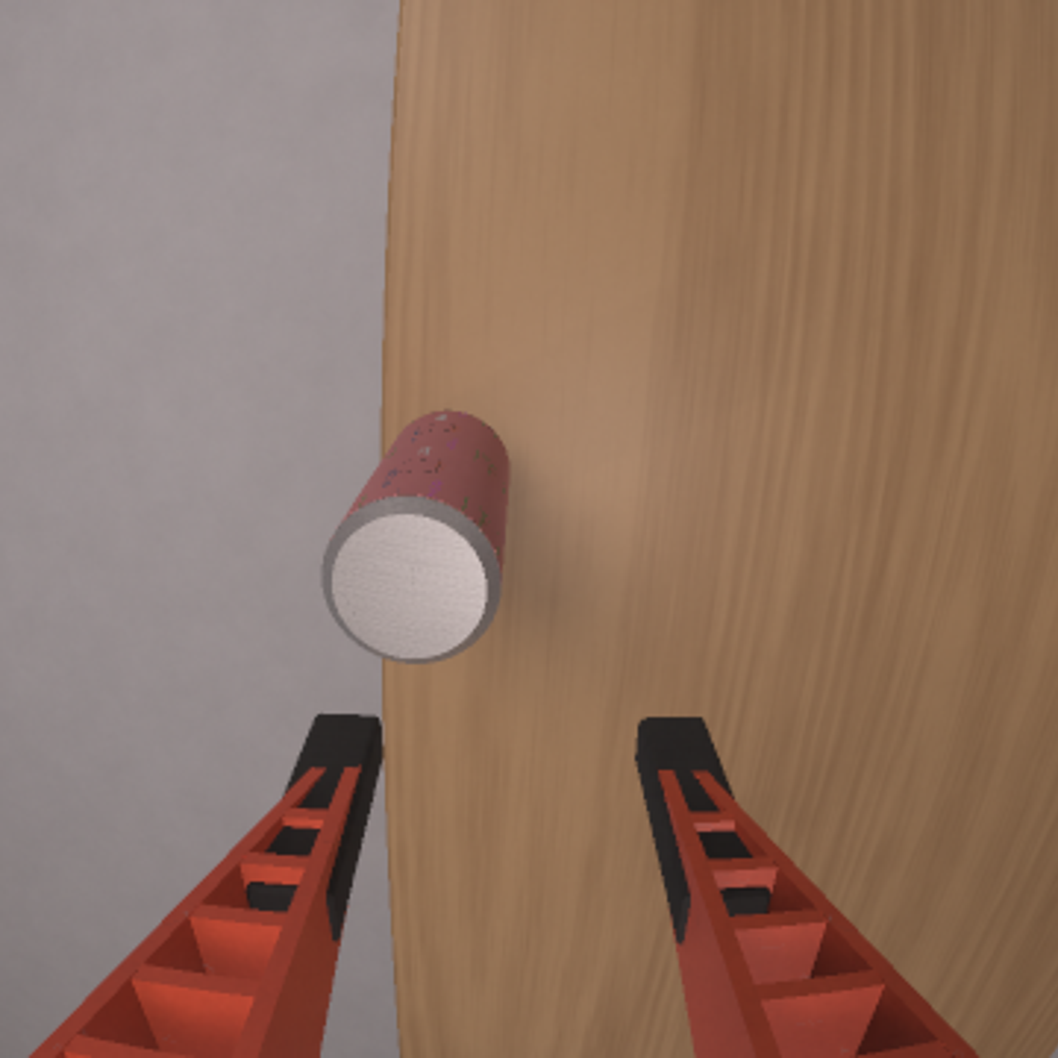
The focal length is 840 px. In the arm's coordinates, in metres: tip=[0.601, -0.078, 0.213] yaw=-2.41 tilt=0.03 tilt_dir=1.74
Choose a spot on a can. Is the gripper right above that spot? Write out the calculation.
Can: at (424, 542)
Where the gripper would land: (522, 393)
Gap right in the picture ~ -0.026 m
Gap up in the picture ~ -0.020 m
Picture right, in the arm's axes = (cos(yaw), sin(yaw)) = (cos(-2.41), sin(-2.41)) = (-0.744, -0.668)
Picture up, in the arm's axes = (-sin(yaw), cos(yaw)) = (0.668, -0.744)
Move = gap right * picture right + gap up * picture up = -0.026 * (-0.744, -0.668) + (-0.020) * (0.668, -0.744) = (0.006, 0.032) m
Target = tip + move = (0.601, -0.078) + (0.006, 0.032) = (0.607, -0.046) m
Length of the move = sqrt(0.006**2 + 0.032**2) = 0.033 m
Lined up (within 0.02 m)? 0.033 >= 0.02, so no
